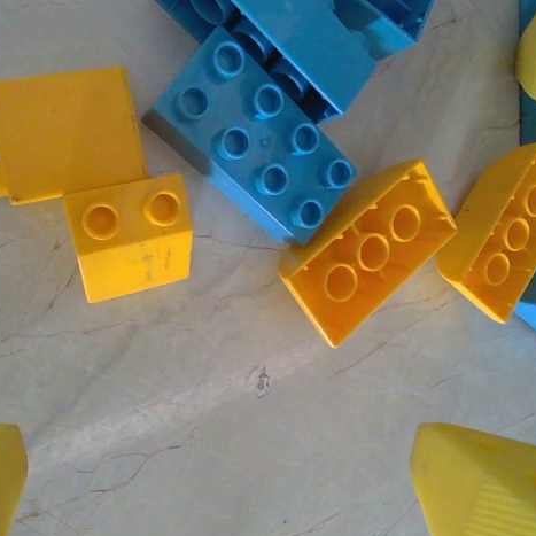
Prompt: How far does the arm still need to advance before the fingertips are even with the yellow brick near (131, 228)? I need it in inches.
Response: 1.7

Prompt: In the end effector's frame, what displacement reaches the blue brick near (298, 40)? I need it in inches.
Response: right 0.9 / up 3.0 / forward 2.7

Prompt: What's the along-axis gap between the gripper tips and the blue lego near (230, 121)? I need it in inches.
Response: 2.8

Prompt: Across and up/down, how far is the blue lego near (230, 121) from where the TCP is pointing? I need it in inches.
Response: right 0.2 / up 2.2

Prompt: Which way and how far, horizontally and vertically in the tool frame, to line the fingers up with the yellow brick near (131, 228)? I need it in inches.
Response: left 0.9 / up 1.3

